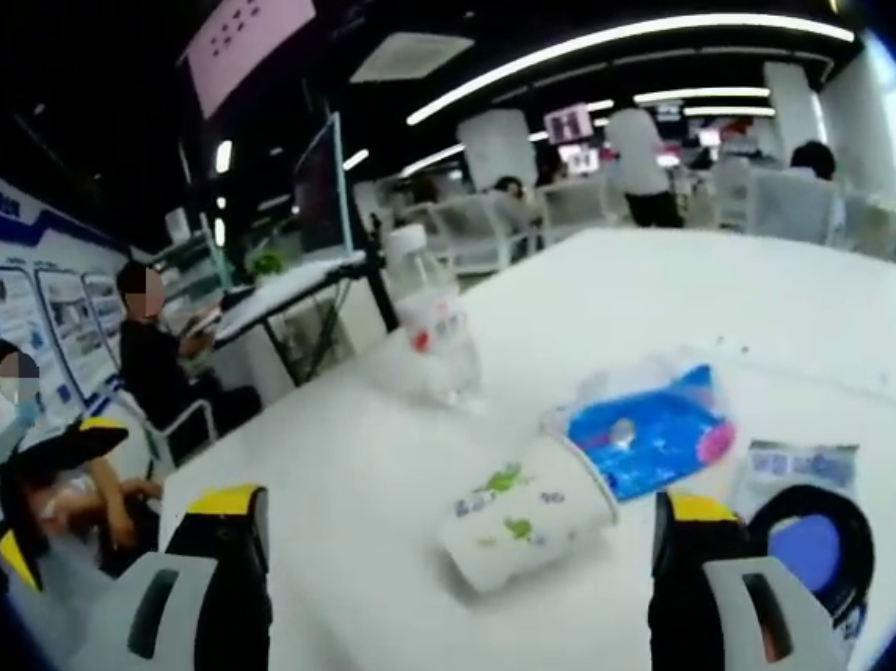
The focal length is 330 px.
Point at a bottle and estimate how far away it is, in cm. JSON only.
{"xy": [426, 286], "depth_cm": 28.2}
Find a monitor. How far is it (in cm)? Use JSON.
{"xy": [320, 181], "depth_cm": 50.7}
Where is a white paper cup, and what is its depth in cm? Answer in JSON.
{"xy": [546, 502], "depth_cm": 14.1}
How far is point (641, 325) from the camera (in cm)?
35.9
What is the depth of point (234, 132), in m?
2.781
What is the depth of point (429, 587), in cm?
16.5
